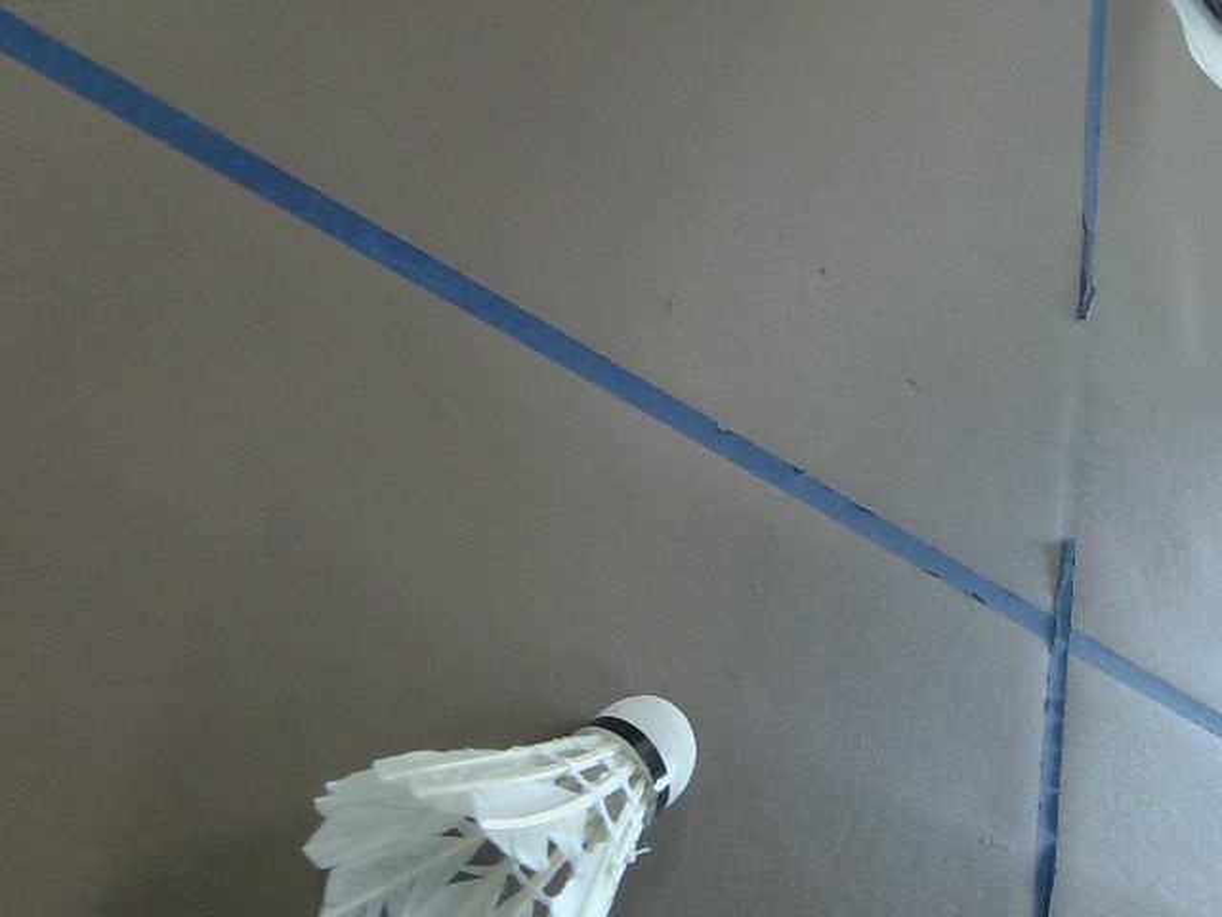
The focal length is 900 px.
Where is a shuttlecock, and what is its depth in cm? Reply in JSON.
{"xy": [499, 822], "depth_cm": 15.6}
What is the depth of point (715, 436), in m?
0.276
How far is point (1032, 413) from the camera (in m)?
0.364
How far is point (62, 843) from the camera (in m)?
0.171
